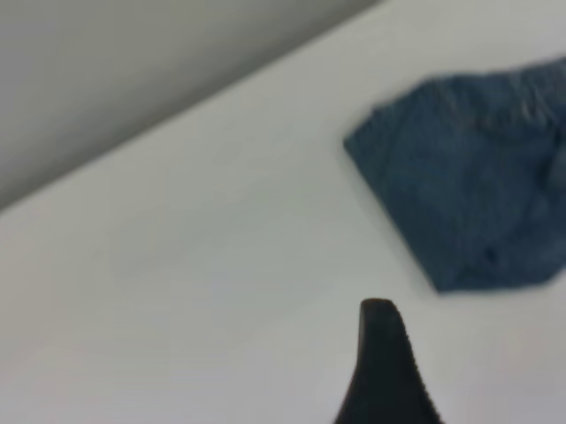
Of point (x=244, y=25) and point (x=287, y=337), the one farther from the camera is point (x=244, y=25).
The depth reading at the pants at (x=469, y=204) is 57 centimetres.
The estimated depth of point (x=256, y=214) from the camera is 63 centimetres.
